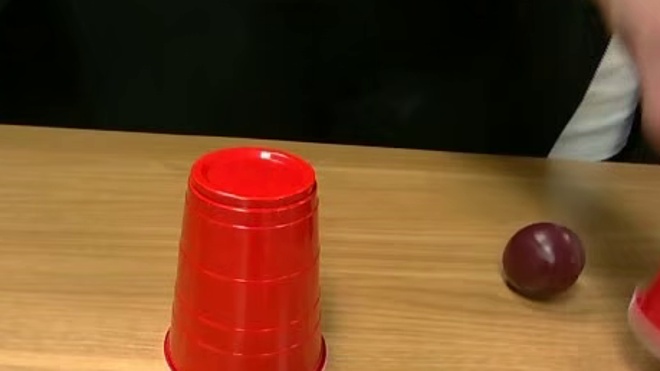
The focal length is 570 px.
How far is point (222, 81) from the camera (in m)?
0.645
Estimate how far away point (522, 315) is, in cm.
37.1
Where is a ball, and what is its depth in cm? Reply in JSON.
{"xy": [545, 255], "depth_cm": 36.4}
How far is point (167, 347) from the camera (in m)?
0.322
